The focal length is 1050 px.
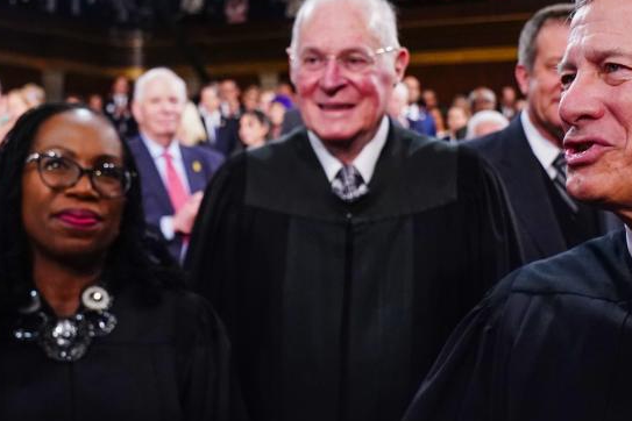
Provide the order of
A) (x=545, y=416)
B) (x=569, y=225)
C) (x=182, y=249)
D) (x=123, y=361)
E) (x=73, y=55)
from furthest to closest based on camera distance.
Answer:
(x=73, y=55), (x=182, y=249), (x=569, y=225), (x=123, y=361), (x=545, y=416)

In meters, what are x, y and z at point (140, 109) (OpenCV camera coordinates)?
(-1.00, -0.57, 5.96)

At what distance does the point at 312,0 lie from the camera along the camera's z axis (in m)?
3.59

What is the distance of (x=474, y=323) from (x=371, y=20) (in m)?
1.62

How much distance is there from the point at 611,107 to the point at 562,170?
2.22m

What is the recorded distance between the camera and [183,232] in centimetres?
507

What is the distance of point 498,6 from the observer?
15.2m

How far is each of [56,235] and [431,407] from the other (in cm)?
114

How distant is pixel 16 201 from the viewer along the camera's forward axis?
276 centimetres

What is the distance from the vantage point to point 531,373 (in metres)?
1.95

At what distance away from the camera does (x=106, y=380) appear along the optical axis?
8.44ft

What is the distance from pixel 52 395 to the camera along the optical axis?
253cm

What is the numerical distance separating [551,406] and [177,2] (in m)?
17.3

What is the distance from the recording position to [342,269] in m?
3.43

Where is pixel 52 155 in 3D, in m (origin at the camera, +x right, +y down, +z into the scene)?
(-0.70, -0.15, 2.75)

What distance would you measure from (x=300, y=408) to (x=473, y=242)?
78 centimetres

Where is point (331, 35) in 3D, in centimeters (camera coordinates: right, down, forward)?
(5, -57, 343)

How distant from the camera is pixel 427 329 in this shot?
3.34 m

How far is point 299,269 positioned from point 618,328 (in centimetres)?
165

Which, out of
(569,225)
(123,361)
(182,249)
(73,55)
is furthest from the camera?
(73,55)

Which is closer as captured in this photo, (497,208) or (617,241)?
(617,241)

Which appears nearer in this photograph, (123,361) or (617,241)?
(617,241)

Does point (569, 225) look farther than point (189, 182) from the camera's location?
No
